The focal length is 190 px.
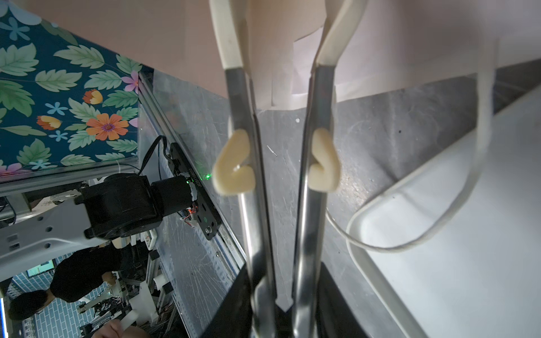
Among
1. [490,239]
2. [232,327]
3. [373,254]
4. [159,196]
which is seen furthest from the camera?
[159,196]

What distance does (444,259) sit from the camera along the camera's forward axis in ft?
0.443

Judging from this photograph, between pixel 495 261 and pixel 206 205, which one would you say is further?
pixel 206 205

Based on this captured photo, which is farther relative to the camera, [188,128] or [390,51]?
[188,128]

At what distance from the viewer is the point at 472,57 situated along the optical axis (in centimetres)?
10.9

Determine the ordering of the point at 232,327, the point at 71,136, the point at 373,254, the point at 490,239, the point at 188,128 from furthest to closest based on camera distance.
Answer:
the point at 71,136 → the point at 188,128 → the point at 373,254 → the point at 490,239 → the point at 232,327

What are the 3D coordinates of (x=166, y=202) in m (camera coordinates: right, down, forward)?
(-0.205, 0.064, 0.333)

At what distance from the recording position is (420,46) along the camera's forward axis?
0.408 ft

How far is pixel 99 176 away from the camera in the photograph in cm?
57.9

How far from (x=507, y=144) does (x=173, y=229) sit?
0.624 m

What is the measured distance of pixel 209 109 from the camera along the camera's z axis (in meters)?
0.305

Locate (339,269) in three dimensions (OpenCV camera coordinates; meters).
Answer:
(0.059, 0.105, 0.201)

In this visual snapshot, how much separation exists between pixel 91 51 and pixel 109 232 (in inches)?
15.20

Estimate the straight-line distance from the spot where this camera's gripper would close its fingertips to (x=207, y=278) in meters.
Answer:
0.427

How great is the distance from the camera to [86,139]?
518 mm

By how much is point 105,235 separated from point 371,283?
0.341 meters

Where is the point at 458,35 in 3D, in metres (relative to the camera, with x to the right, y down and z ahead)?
(0.103, -0.071, 0.112)

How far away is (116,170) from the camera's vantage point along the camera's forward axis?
607 mm

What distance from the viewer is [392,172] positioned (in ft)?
0.489

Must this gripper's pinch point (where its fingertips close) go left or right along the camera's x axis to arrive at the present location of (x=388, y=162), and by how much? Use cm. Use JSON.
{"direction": "right", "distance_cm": 8.3}

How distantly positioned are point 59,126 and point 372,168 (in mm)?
696

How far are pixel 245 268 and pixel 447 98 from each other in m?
0.151

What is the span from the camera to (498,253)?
0.116 meters

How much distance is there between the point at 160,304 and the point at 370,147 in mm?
981

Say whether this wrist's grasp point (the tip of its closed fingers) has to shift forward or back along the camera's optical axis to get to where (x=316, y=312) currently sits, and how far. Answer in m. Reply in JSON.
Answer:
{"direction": "back", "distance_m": 0.022}

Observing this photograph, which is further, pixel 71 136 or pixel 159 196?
pixel 71 136

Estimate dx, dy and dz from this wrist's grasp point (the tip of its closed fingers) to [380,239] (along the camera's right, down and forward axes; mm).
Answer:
(84, 11, 69)
